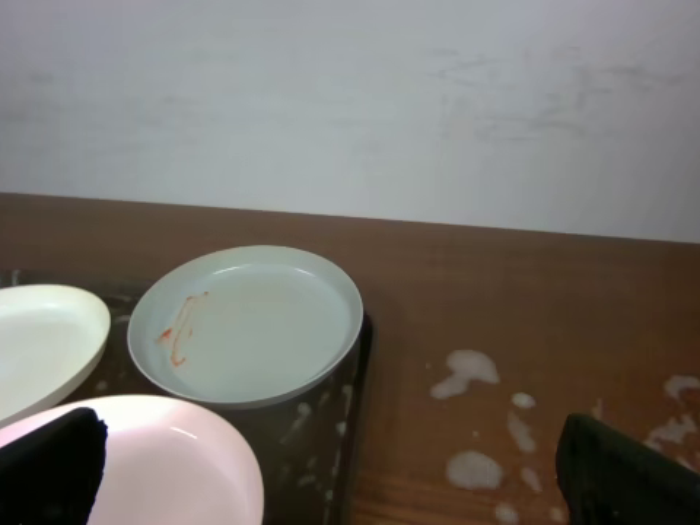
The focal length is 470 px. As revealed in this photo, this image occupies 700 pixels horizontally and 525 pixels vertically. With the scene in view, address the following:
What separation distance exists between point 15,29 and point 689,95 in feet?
2.674

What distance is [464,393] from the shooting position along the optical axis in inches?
13.87

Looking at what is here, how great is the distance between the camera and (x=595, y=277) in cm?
50.8

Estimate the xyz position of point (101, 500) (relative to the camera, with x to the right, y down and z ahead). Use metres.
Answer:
(-0.142, 0.137, 0.263)

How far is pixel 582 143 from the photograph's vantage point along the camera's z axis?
1.835 ft

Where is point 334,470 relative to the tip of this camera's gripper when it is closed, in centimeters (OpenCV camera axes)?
(-0.5, 9.2, 19.3)

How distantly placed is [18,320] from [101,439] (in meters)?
0.406

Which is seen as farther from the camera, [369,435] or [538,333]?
[538,333]

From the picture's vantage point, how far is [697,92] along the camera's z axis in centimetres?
51.7

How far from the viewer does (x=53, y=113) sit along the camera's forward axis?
2.100ft

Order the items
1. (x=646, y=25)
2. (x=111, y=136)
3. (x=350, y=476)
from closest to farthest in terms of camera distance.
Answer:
(x=350, y=476) < (x=646, y=25) < (x=111, y=136)

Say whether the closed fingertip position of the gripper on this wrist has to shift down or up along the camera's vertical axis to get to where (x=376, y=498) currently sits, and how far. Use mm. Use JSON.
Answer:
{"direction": "down", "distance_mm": 103}

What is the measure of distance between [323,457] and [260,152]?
43.6 centimetres

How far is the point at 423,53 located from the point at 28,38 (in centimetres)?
51.2

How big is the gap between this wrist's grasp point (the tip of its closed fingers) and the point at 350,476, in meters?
0.214

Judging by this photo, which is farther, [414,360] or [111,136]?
[111,136]

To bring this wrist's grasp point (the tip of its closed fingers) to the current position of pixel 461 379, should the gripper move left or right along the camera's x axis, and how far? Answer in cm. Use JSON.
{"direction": "right", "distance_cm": 8.9}

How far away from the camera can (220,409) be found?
0.327 meters

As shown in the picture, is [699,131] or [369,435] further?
[699,131]

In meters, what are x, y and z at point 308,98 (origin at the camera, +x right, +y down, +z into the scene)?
(-0.052, -0.202, 0.581)

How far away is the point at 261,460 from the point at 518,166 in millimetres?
458

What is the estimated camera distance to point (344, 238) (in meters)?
0.586

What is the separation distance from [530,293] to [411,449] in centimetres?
23.8

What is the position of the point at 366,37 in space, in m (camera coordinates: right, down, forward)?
(0.019, -0.257, 0.540)

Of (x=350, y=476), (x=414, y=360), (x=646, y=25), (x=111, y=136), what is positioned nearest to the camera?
(x=350, y=476)

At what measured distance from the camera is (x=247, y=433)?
1.014 ft

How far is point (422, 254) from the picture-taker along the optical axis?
0.549 metres
